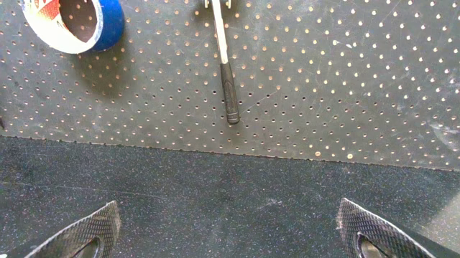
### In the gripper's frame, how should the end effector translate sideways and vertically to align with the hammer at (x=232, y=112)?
Right 0.1 cm and down 6.3 cm.

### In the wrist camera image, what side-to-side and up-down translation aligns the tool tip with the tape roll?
Left 20.3 cm and up 5.0 cm.

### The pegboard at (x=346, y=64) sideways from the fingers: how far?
Right 14.9 cm.

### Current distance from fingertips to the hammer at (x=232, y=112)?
24.6 cm.

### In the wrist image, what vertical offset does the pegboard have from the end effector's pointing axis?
Up 0.6 cm.

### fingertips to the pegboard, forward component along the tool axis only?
24.1 cm.

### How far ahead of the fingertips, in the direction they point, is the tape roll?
26.2 cm.

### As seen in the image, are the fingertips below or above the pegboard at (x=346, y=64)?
Below.

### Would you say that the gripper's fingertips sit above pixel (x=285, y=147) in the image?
No.

